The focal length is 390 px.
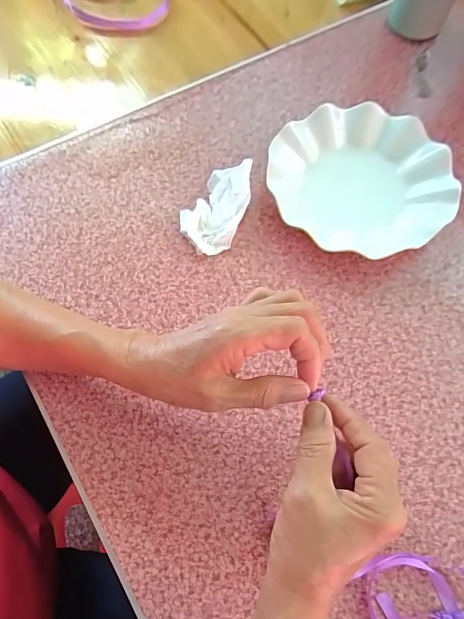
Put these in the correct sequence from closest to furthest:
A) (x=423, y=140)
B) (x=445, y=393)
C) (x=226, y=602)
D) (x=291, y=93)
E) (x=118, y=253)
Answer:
(x=226, y=602)
(x=445, y=393)
(x=118, y=253)
(x=423, y=140)
(x=291, y=93)

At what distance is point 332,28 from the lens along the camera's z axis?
23.62 inches

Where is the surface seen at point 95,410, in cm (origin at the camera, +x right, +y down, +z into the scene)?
(-12.5, 9.4, 33.0)

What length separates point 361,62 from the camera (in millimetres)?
581

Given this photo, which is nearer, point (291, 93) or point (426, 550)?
point (426, 550)

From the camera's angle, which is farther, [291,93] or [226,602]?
[291,93]

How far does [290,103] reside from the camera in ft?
1.768

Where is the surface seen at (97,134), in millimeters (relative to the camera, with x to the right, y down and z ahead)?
(-159, -184, 496)

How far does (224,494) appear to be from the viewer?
0.306 metres

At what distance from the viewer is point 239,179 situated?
1.459 feet

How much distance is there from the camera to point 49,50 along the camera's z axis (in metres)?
0.625

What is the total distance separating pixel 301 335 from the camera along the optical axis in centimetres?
25.8

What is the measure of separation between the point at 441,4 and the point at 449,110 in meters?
0.115

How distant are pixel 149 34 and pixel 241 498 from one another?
61.0cm

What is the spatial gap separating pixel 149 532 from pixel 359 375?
0.778 feet

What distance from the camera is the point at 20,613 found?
25.0cm

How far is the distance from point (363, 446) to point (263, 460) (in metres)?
0.110

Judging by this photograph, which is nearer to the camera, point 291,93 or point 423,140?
point 423,140

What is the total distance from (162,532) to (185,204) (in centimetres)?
33.3

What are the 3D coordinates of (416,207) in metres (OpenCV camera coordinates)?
(0.179, -0.087, 0.463)

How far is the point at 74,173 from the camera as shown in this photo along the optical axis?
18.34 inches

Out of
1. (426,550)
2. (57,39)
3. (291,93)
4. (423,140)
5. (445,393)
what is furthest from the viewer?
(57,39)

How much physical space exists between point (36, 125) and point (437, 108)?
52.2 centimetres
